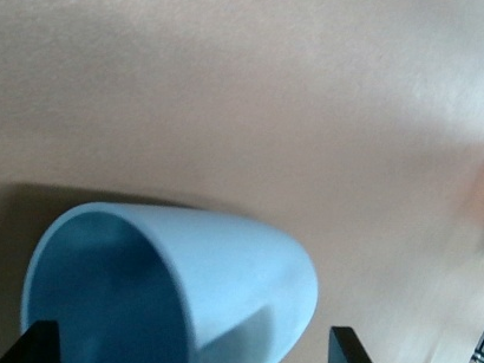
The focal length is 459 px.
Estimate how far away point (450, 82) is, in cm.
37.2
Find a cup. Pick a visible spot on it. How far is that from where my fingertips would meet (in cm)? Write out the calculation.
Where the fingertips would meet: pixel (194, 351), depth: about 16.4 cm
Cup: pixel (238, 267), depth: about 15.1 cm
Forward = object depth - fingertip depth = 15.1 - 16.4 = -1.3 cm
Right of the fingertips: about 1.5 cm
Down from the fingertips: about -3.3 cm
Straight-line distance = sqrt(forward^2 + right^2 + down^2) = sqrt((-1.3)^2 + 1.5^2 + (-3.3)^2) = 3.9 cm
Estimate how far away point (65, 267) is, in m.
0.160
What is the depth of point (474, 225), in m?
0.637
